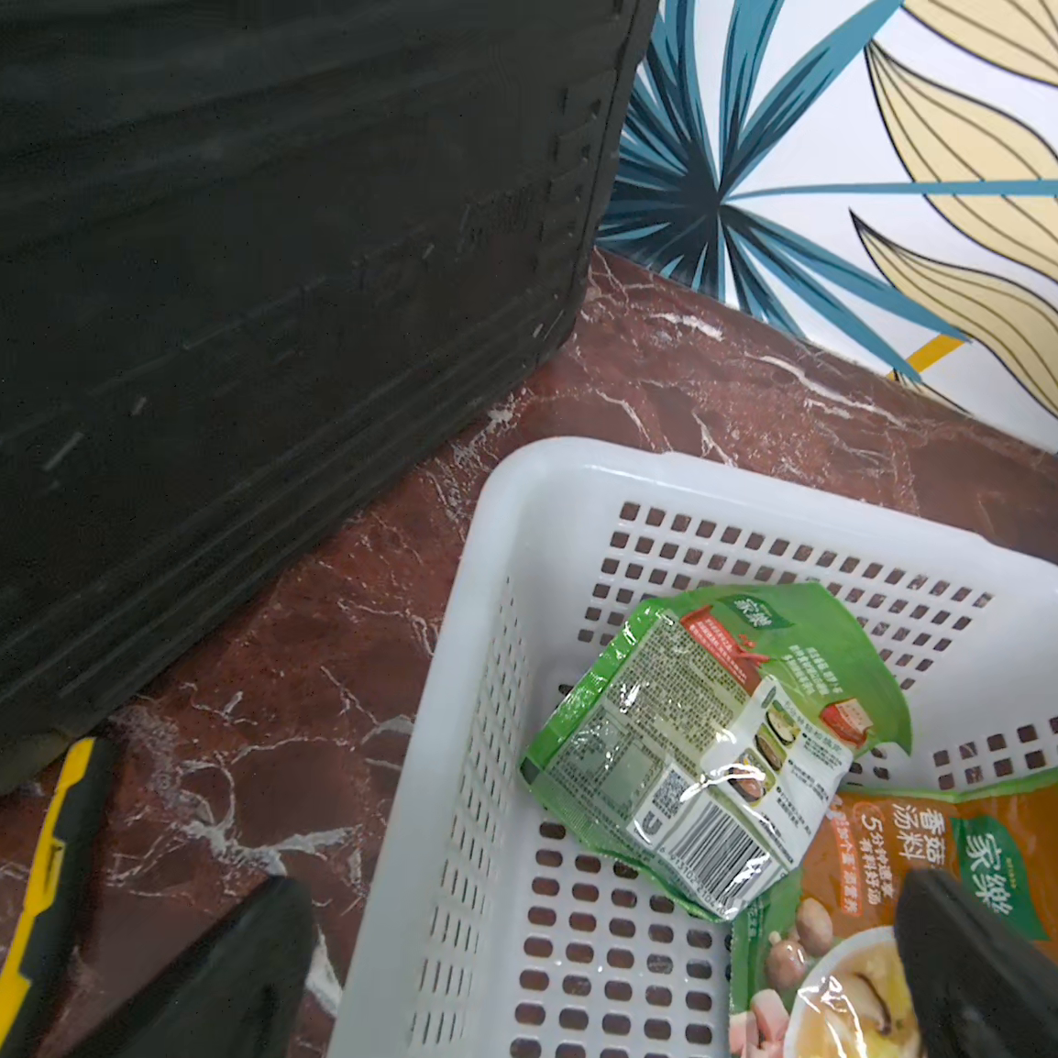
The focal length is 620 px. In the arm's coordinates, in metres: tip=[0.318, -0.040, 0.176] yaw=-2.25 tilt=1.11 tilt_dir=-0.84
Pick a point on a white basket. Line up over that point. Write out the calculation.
White basket: pixel (534, 979)
Spot straight below the gripper: (481, 955)
Gap right in the picture ~ 0.024 m
Gap up in the picture ~ -0.005 m
Picture right, in the arm's axes = (cos(yaw), sin(yaw)) = (cos(-2.25), sin(-2.25)) = (-0.628, -0.778)
Picture up, in the arm's axes = (-sin(yaw), cos(yaw)) = (0.778, -0.628)
Move = gap right * picture right + gap up * picture up = 0.024 * (-0.628, -0.778) + (-0.005) * (0.778, -0.628) = (-0.019, -0.016) m
New position = tip + move = (0.318, -0.040) + (-0.019, -0.016) = (0.299, -0.056) m
Distance to move = sqrt((-0.019)**2 + (-0.016)**2) = 0.025 m
Lined up to begin with (within 0.02 m)? 0.025 >= 0.02, so no
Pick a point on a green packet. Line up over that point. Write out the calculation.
Green packet: pixel (688, 762)
Spot straight below the gripper: (481, 955)
Gap right in the picture ~ 0.074 m
Gap up in the picture ~ 0.062 m
Picture right, in the arm's axes = (cos(yaw), sin(yaw)) = (cos(-2.25), sin(-2.25)) = (-0.628, -0.778)
Picture up, in the arm's axes = (-sin(yaw), cos(yaw)) = (0.778, -0.628)
Move = gap right * picture right + gap up * picture up = 0.074 * (-0.628, -0.778) + 0.062 * (0.778, -0.628) = (0.002, -0.097) m
New position = tip + move = (0.318, -0.040) + (0.002, -0.097) = (0.320, -0.137) m
Distance to move = sqrt(0.002**2 + (-0.097)**2) = 0.097 m
Lined up to begin with (within 0.02 m)? 0.097 >= 0.02, so no
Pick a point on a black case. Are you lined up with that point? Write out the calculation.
Black case: pixel (143, 265)
Spot straight below the gripper: (481, 955)
Gap right in the picture ~ -0.109 m
Gap up in the picture ~ 0.118 m
Picture right, in the arm's axes = (cos(yaw), sin(yaw)) = (cos(-2.25), sin(-2.25)) = (-0.628, -0.778)
Picture up, in the arm's axes = (-sin(yaw), cos(yaw)) = (0.778, -0.628)
Move = gap right * picture right + gap up * picture up = -0.109 * (-0.628, -0.778) + 0.118 * (0.778, -0.628) = (0.160, 0.011) m
New position = tip + move = (0.318, -0.040) + (0.160, 0.011) = (0.478, -0.029) m
Distance to move = sqrt(0.160**2 + 0.011**2) = 0.160 m
Lined up (within 0.02 m)? 0.160 >= 0.02, so no
